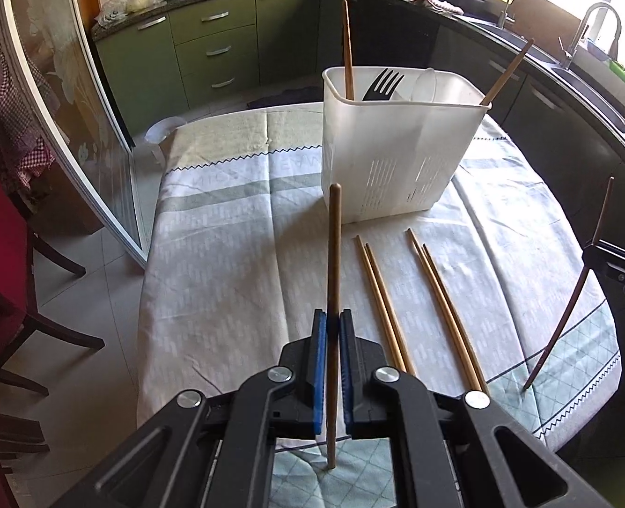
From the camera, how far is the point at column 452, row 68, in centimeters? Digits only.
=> 84.2
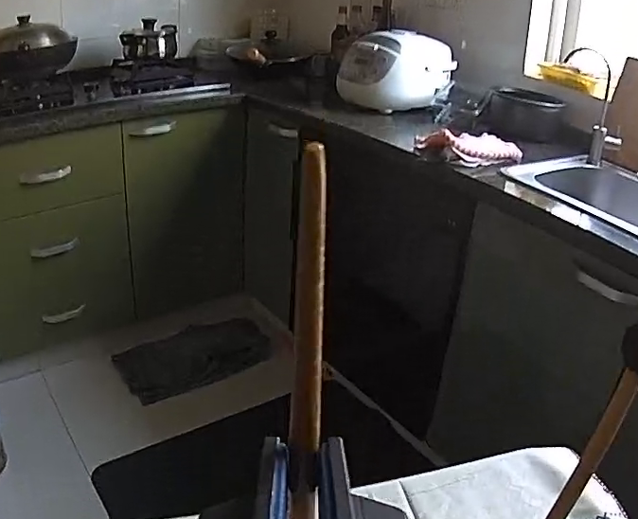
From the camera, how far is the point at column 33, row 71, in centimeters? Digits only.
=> 151.1
